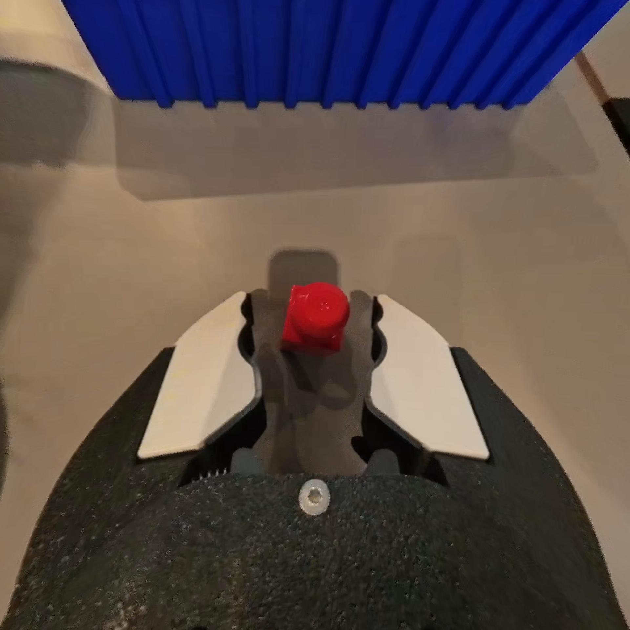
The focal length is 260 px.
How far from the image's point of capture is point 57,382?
14.5 centimetres

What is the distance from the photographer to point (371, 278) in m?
0.19

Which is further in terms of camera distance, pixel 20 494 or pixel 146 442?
pixel 20 494

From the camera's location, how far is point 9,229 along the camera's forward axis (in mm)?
160

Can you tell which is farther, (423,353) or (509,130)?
(509,130)

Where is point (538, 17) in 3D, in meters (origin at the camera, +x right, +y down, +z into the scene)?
(0.166, -0.221, 0.196)

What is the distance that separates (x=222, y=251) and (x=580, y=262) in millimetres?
302

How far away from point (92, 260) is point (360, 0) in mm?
232

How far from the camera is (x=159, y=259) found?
0.562 feet

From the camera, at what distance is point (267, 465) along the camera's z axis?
0.15 m

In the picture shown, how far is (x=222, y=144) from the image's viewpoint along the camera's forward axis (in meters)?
0.20

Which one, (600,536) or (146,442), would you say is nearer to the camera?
(146,442)

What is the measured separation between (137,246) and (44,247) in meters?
0.05

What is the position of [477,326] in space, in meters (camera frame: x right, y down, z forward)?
(0.122, 0.009, 0.199)

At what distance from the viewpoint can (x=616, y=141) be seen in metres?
0.29

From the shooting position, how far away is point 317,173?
0.689ft

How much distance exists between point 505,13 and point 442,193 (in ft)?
0.39
